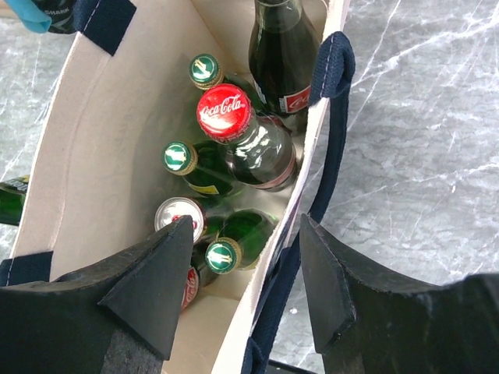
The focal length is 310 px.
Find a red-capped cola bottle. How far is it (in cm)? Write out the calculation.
Location: (260, 155)
Opposite edges: (225, 162), (265, 122)
Size in the image = √((265 - 225)² + (162 - 122)²) = 57 px
True size ≈ 4.2 cm
Depth = focal length × true size / size in the image = 310 × 4.2 / 57 = 22.8 cm
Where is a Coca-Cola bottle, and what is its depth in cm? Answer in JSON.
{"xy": [284, 40], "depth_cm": 20.1}
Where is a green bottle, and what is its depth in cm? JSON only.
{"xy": [245, 233], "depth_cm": 30.0}
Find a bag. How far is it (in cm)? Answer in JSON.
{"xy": [123, 101], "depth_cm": 25.1}
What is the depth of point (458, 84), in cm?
39.8
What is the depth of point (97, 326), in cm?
6.2
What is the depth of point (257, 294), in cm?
18.1
